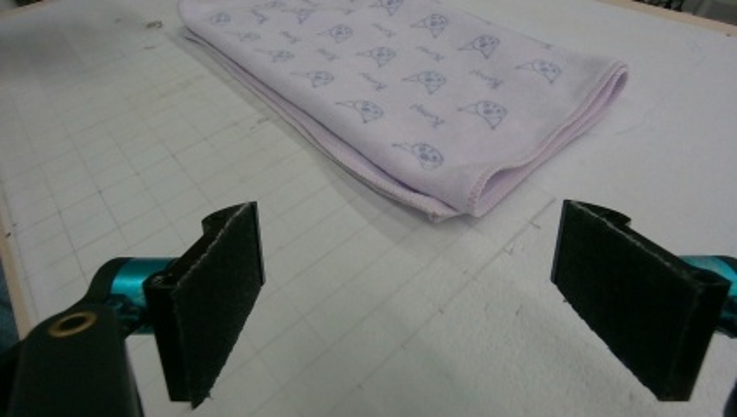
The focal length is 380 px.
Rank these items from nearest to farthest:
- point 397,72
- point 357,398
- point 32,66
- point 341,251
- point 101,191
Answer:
point 357,398
point 341,251
point 101,191
point 397,72
point 32,66

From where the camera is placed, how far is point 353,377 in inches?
6.01

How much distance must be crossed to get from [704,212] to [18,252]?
14.67 inches

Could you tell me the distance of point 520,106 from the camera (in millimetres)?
246

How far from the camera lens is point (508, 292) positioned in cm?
17.4

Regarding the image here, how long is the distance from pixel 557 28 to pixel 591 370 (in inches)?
12.28

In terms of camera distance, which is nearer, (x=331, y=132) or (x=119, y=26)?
(x=331, y=132)

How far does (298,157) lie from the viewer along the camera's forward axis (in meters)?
0.239

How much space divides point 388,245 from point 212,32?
26.8 centimetres

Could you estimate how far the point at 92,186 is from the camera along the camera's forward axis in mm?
235

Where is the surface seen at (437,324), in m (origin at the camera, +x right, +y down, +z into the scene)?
(0.031, 0.050, 0.165)

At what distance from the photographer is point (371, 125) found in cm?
23.0

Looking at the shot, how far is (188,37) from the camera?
1.213 feet

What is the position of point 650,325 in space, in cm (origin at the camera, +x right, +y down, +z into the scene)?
(5.4, 2.2, 7.1)

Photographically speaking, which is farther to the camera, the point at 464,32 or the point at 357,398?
the point at 464,32

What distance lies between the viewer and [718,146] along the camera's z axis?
0.759ft

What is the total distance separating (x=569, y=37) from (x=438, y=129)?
19.3 centimetres
